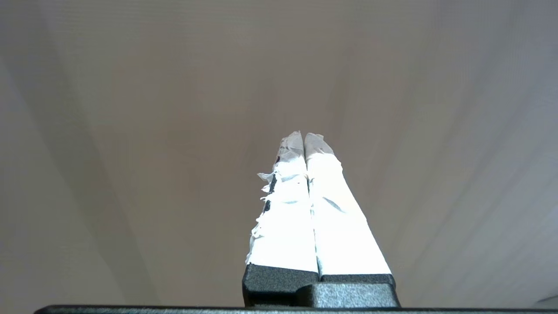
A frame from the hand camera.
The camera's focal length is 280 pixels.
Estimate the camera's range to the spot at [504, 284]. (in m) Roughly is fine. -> 0.59 m.
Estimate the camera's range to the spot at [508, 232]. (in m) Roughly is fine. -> 0.42 m.
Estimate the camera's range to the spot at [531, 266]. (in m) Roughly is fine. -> 0.54 m.
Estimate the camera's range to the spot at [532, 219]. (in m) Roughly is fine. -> 0.41 m.
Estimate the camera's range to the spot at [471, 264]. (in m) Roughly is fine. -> 0.47 m.
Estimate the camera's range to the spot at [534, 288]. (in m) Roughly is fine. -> 0.66 m.
